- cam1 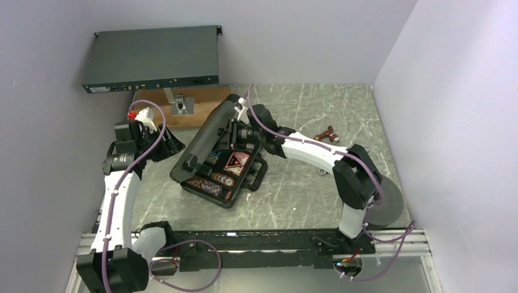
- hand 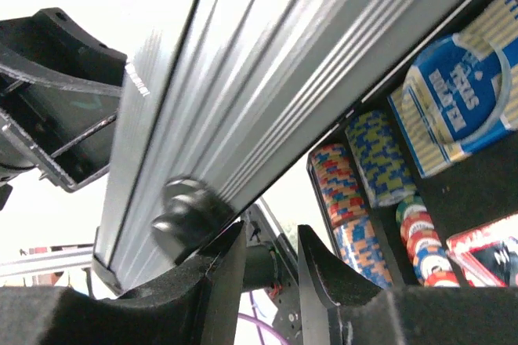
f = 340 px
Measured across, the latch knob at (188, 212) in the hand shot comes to 1 inch.
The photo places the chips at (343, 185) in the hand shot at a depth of 11 inches.
